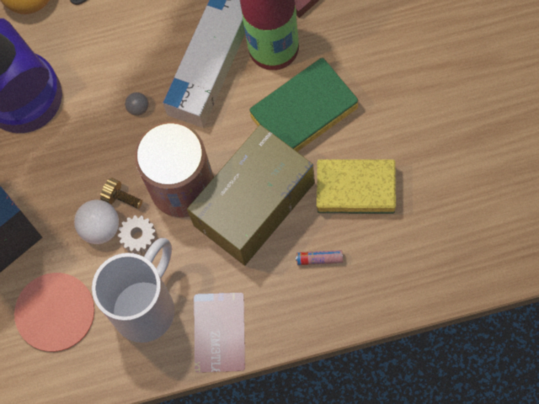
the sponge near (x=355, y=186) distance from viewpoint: 1.40 metres
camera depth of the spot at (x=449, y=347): 2.08 metres
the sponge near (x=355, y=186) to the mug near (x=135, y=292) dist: 0.27 metres
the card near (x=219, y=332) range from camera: 1.38 metres
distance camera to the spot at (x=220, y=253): 1.41 metres
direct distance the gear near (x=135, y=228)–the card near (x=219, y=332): 0.15 metres
